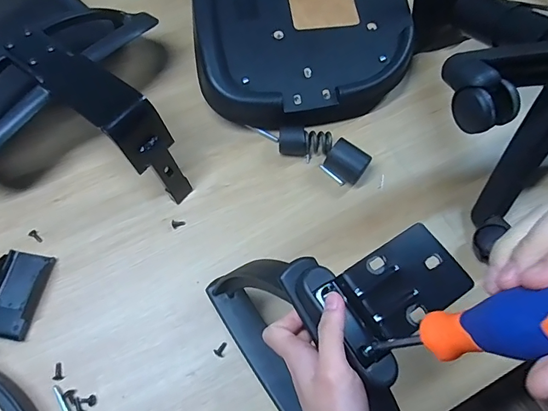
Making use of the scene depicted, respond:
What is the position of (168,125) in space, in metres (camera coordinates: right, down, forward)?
(-0.189, -0.145, 0.728)

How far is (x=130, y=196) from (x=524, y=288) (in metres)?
0.629

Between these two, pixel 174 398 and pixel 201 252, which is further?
pixel 201 252

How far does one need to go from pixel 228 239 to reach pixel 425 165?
1.230 ft

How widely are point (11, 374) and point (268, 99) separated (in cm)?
57.3

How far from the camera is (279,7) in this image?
77.5 centimetres

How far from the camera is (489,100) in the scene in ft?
1.347

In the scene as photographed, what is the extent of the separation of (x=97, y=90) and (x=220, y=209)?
0.268 meters

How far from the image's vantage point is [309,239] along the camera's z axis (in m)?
0.682

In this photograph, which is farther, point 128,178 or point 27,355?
point 128,178

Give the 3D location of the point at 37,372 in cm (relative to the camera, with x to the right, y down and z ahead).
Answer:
(-34.1, 24.1, 59.2)

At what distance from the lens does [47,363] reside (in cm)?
59.9

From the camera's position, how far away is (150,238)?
0.679m

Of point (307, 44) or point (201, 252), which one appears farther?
point (307, 44)

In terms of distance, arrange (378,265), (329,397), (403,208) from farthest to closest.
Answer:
(403,208), (378,265), (329,397)

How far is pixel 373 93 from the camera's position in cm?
72.8

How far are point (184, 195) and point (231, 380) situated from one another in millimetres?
300

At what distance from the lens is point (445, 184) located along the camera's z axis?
28.75 inches

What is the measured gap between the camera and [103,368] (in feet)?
1.975

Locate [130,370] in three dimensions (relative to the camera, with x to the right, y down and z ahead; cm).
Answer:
(-21.0, 24.0, 60.3)

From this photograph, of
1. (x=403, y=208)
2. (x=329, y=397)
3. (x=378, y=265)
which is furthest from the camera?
(x=403, y=208)

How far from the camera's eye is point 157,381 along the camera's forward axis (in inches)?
23.61

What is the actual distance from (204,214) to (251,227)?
0.084 m
